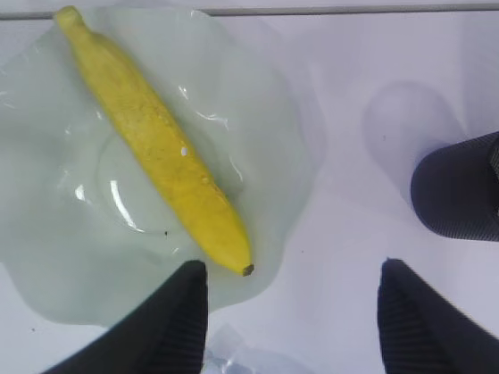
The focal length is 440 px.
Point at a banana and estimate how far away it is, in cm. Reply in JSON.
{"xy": [163, 151], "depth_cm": 31.0}
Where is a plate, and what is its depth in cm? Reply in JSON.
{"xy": [92, 239], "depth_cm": 32.8}
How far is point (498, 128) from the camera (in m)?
0.392
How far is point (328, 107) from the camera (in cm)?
37.1
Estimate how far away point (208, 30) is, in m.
0.304
